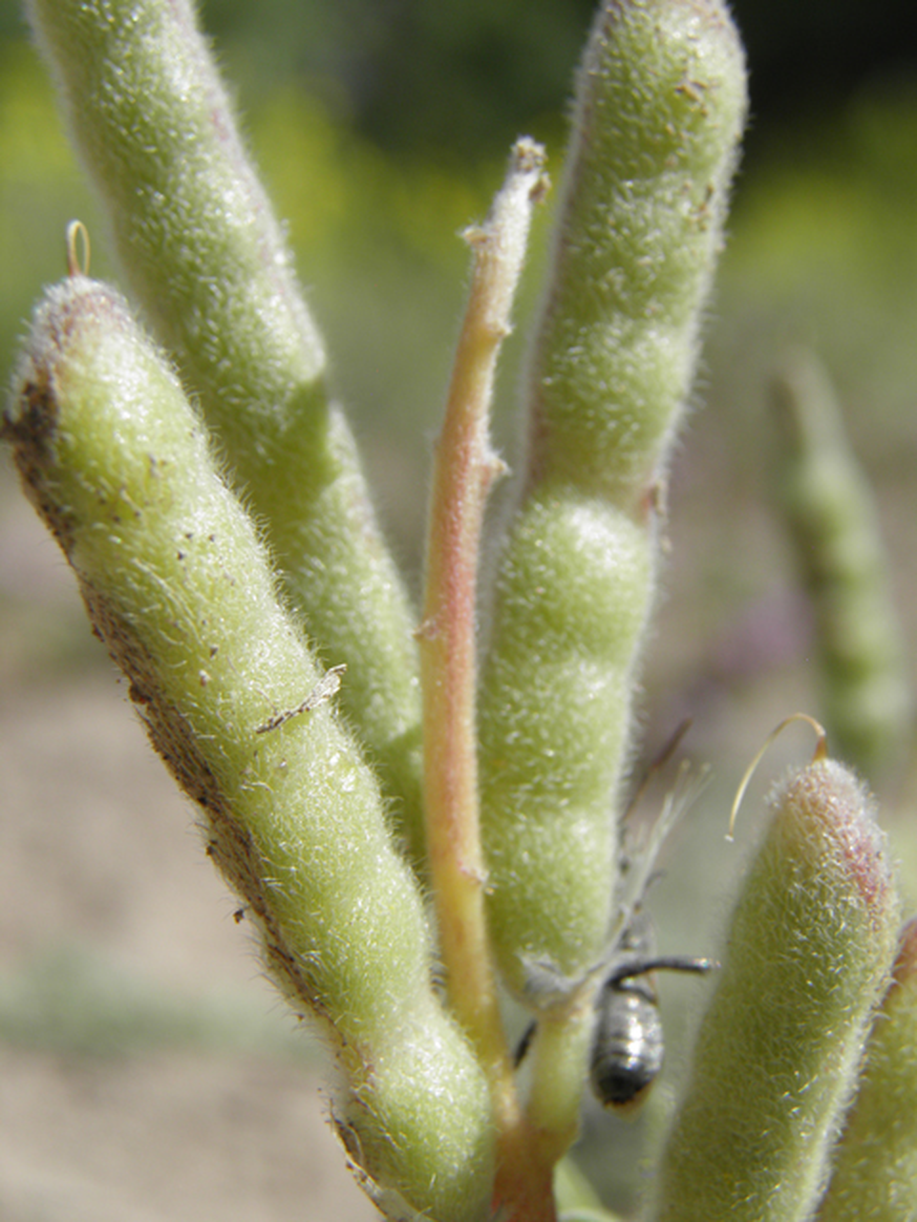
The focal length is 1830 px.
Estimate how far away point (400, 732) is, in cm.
9.7
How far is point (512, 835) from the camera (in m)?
0.10
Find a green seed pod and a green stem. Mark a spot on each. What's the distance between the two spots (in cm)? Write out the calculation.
Green seed pod: pixel (788, 1012), depth ≈ 8.7 cm
Green stem: pixel (457, 653), depth ≈ 9.2 cm
Difference across the image ≈ 2.3 cm
Depth difference = 9.2 - 8.7 = 0.5 cm
Total distance = √(difference across the image² + depth difference²) = √(2.3² + 0.5²) = 2.4 cm
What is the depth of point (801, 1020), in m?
0.09
